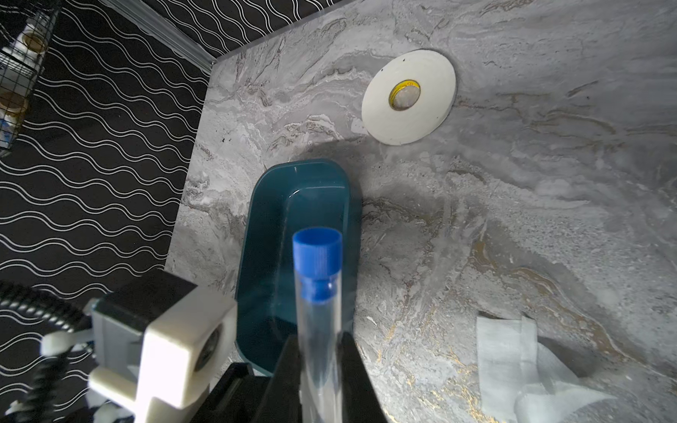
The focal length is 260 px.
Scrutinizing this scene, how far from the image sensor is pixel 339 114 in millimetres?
400

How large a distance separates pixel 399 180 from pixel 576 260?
178mm

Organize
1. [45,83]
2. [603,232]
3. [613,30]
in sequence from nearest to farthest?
[603,232] → [613,30] → [45,83]

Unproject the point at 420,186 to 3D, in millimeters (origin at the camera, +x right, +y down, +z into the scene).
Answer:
(98, -29, 315)

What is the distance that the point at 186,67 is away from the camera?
0.653 metres

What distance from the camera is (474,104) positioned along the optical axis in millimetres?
300

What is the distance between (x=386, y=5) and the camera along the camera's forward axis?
15.44 inches

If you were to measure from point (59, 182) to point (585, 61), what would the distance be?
814 mm

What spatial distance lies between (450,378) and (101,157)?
72.0 cm

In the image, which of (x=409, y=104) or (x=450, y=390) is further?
(x=409, y=104)

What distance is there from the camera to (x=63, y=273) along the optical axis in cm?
47.8

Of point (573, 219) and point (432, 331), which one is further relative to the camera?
point (432, 331)

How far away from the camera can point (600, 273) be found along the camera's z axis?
8.87 inches

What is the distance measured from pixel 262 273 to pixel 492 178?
317mm

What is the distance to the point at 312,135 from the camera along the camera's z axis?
0.420 metres

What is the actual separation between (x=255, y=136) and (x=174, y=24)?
379mm

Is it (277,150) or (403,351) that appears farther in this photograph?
(277,150)

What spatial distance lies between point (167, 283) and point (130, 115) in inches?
24.91

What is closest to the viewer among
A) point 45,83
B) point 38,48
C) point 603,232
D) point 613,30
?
point 603,232

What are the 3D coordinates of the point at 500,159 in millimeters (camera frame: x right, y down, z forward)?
(170, -52, 277)

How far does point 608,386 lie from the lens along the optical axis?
212 millimetres

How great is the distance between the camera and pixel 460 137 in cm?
30.1

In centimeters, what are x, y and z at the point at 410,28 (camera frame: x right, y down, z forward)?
(10.2, -24.4, 36.2)
